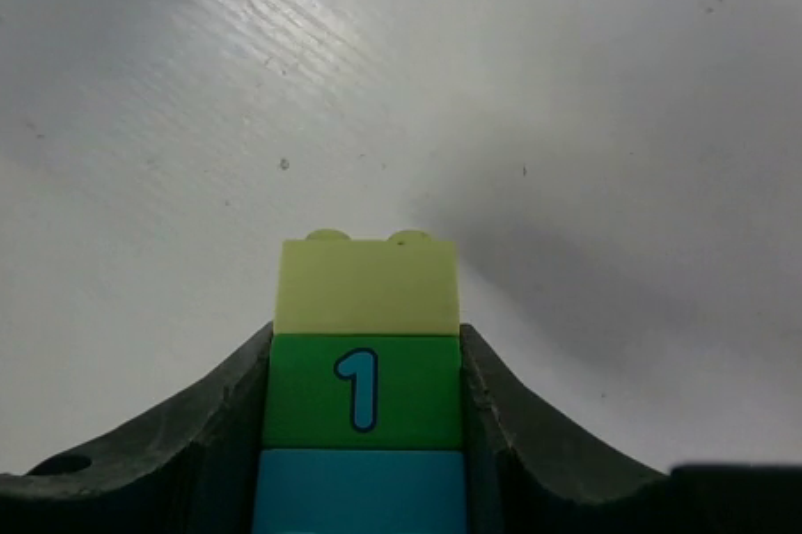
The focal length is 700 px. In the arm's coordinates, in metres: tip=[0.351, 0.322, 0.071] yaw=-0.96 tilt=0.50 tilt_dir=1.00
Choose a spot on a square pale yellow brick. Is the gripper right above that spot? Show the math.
Square pale yellow brick: at (343, 286)
Where the gripper would land: (371, 338)
Gap right in the image ≈ -0.001 m
Gap up in the image ≈ 0.020 m
Image right, in the arm's axes = (cos(yaw), sin(yaw)) = (cos(-0.96), sin(-0.96)) = (0.574, -0.819)
Image up, in the arm's axes = (-sin(yaw), cos(yaw)) = (0.819, 0.574)
Move = gap right × image right + gap up × image up = -0.001 × (0.574, -0.819) + 0.020 × (0.819, 0.574) = (0.016, 0.012) m
Target = tip + move = (0.351, 0.322) + (0.016, 0.012) = (0.367, 0.334) m
Length of the move = √(0.016² + 0.012²) = 0.02000 m
Lined up (within 0.02 m)? 0.02000 ≥ 0.02, so no
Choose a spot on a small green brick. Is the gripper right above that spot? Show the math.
Small green brick: at (339, 389)
Where the gripper would land: (371, 338)
Gap right in the image ≈ 0.003 m
Gap up in the image ≈ 0.010 m (as if seen from straight overhead; perspective puts the point's pixel below the landing spot)
Image right, in the arm's axes = (cos(yaw), sin(yaw)) = (cos(-0.96), sin(-0.96)) = (0.574, -0.819)
Image up, in the arm's axes = (-sin(yaw), cos(yaw)) = (0.819, 0.574)
Move = gap right × image right + gap up × image up = 0.003 × (0.574, -0.819) + 0.010 × (0.819, 0.574) = (0.010, 0.003) m
Target = tip + move = (0.351, 0.322) + (0.010, 0.003) = (0.361, 0.325) m
Length of the move = √(0.010² + 0.003²) = 0.010 m
Lined up (within 0.02 m)? 0.010 < 0.02, so yes
